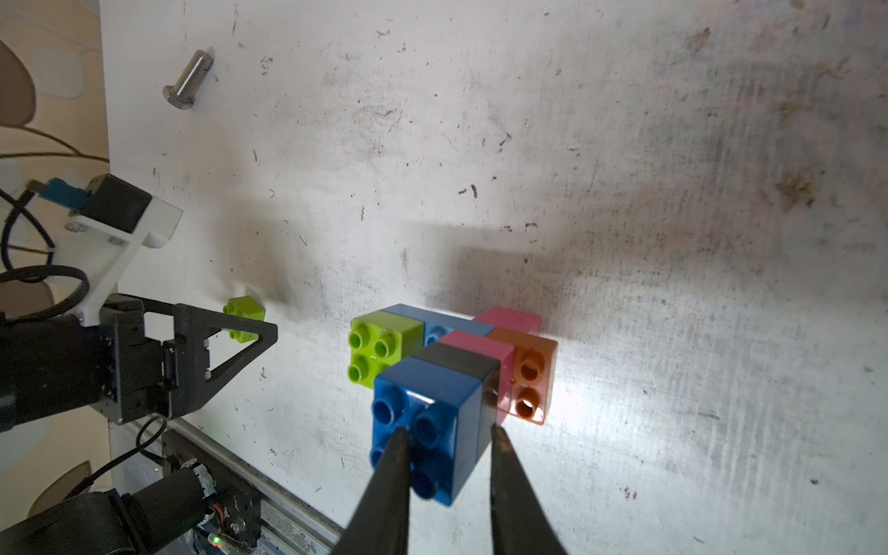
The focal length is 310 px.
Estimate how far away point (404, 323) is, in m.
0.172
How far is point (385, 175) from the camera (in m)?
0.236
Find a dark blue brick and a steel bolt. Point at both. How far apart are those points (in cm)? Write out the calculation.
Dark blue brick: pixel (432, 394), depth ≈ 9.5 cm
Steel bolt: pixel (188, 79), depth ≈ 32.7 cm
Offset in the image plane ≈ 35.2 cm
Depth offset = 32.7 - 9.5 = 23.2 cm
Straight-line distance = √(offset in the image plane² + depth offset²) = √(35.2² + 23.2²) = 42.2 cm
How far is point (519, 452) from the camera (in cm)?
20.3
